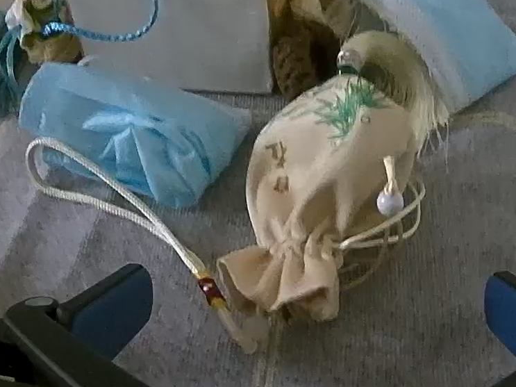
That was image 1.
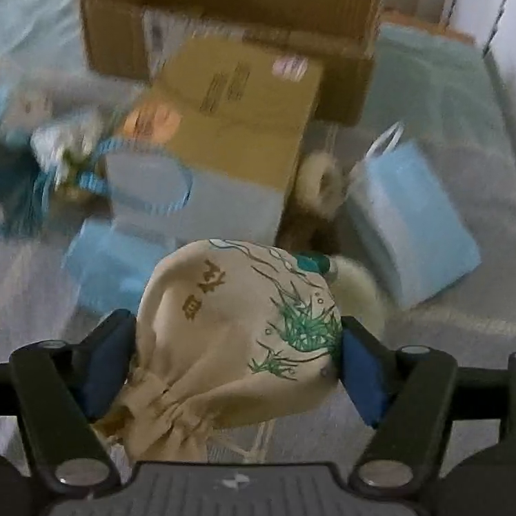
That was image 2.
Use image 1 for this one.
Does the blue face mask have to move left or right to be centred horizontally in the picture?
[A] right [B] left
A
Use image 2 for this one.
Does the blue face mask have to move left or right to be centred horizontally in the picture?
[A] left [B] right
A
